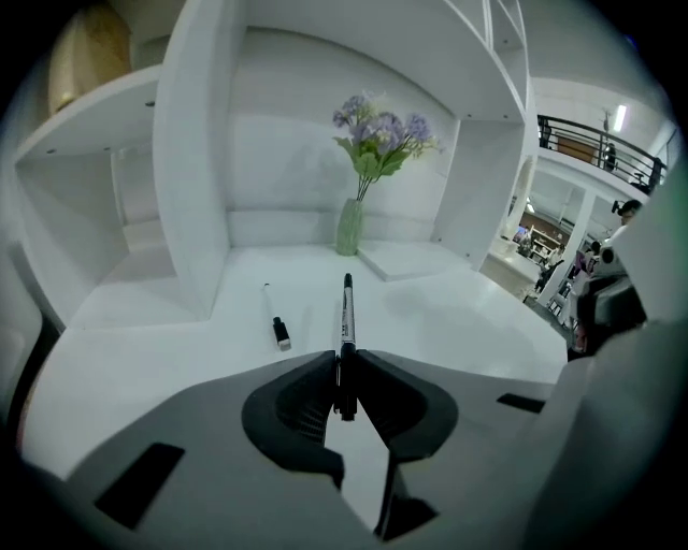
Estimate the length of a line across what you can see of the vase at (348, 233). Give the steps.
Real span ≈ 12.6 cm
Endpoints: (344, 254), (355, 199)
Span in the image = √((355 − 344)² + (254 − 199)²) = 56 px
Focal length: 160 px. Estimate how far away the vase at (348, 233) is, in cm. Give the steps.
Distance = focal length × real span / span in the image = 160 × 12.6 / 56 = 36.0 cm
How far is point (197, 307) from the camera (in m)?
0.156
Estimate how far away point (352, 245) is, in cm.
37.5
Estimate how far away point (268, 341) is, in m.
0.169
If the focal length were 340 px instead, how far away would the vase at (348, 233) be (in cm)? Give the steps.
Distance = focal length × real span / span in the image = 340 × 12.6 / 56 = 76.5 cm
